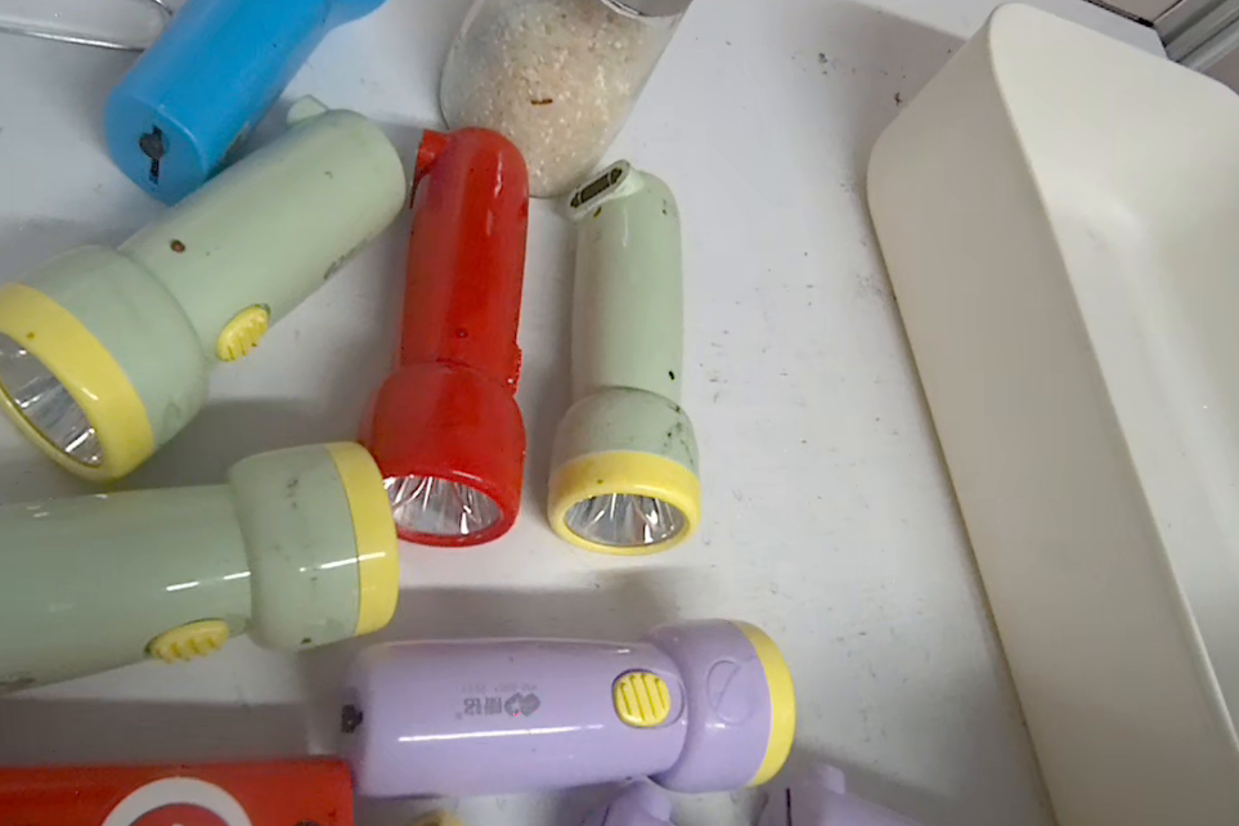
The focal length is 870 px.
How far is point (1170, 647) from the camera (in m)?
0.28
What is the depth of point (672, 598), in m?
0.29
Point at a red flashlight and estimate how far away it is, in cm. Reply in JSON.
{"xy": [447, 435], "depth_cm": 21.9}
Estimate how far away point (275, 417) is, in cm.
24.4
